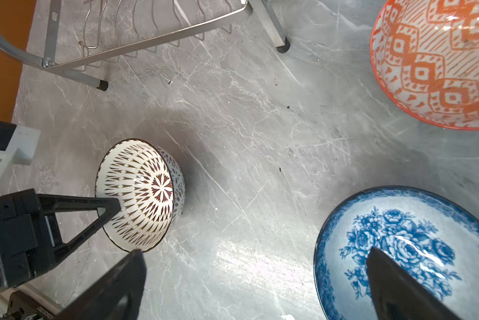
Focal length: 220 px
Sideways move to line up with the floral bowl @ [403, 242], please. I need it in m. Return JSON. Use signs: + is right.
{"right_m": 0.125}
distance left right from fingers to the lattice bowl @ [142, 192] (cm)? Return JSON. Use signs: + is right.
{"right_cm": -14.2}
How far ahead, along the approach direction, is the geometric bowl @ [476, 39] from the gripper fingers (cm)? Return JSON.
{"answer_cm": 12.9}
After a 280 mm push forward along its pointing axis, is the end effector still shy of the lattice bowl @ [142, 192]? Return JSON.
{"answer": false}
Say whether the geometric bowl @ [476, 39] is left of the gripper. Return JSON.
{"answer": false}
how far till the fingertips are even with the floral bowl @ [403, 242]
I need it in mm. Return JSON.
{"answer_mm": 65}
